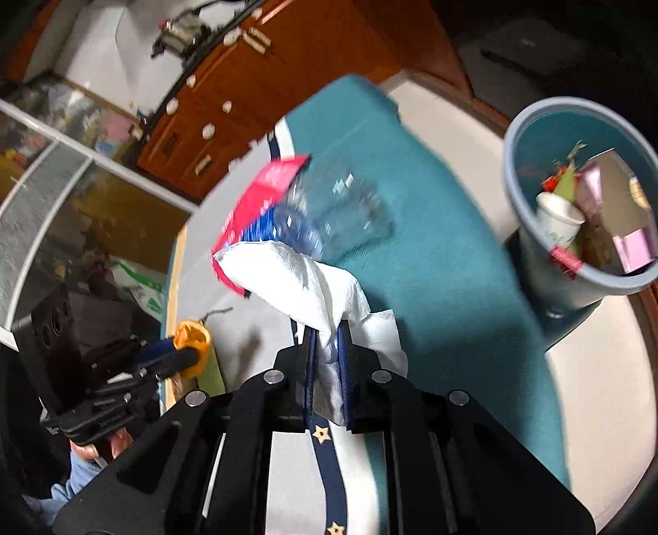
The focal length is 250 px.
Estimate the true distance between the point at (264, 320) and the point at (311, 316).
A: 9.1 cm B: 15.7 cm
B
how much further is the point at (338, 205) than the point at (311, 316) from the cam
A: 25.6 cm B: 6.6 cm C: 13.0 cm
C
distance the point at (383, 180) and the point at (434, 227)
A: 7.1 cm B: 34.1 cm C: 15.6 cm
A
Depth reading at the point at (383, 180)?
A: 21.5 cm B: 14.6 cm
A
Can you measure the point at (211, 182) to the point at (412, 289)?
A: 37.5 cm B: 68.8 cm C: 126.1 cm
C
